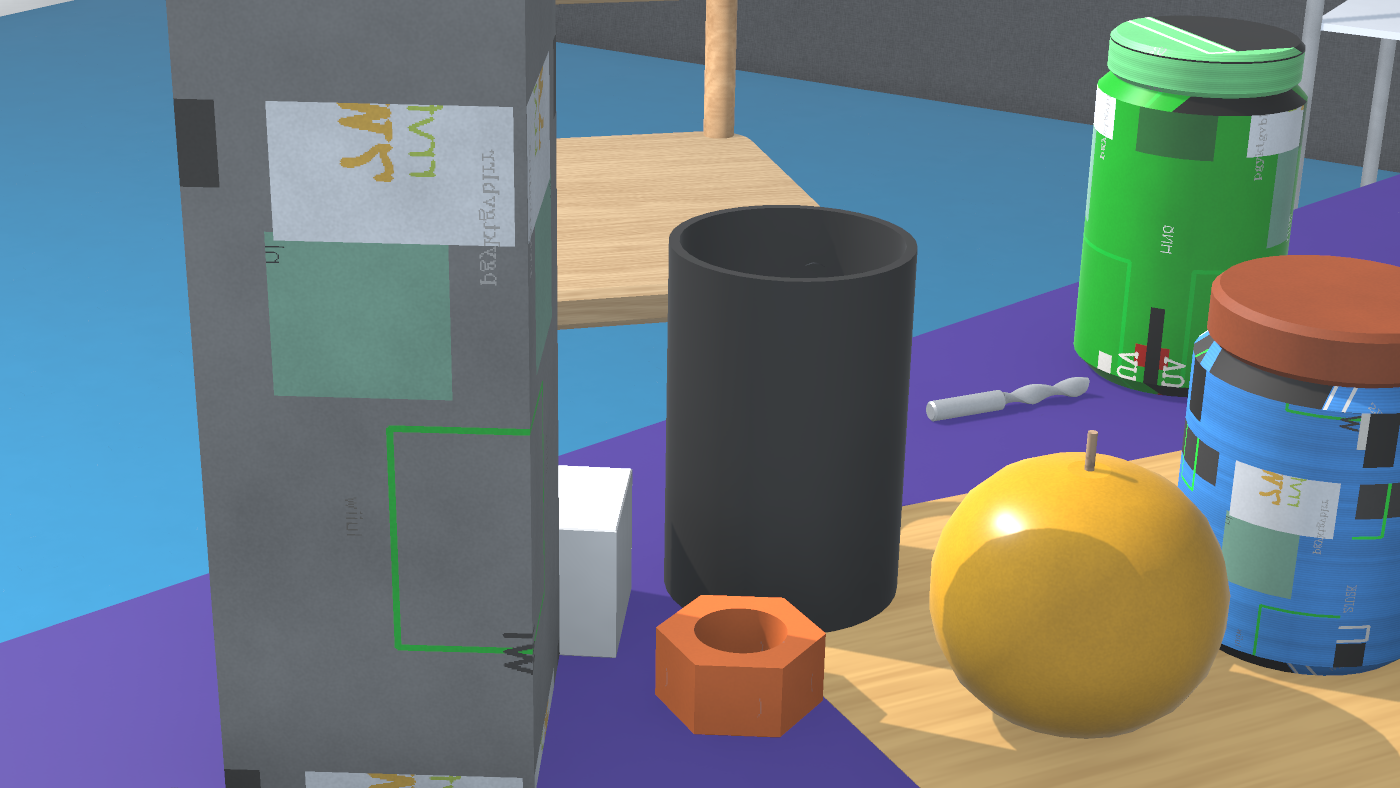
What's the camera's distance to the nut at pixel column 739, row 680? About 536 mm.
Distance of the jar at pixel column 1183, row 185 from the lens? About 731 mm.
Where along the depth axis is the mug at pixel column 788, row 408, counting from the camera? About 567 mm.
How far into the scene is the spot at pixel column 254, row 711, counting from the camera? About 505 mm.
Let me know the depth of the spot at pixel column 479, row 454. About 479 mm.
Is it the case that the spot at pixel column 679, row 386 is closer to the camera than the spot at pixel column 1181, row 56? Yes.
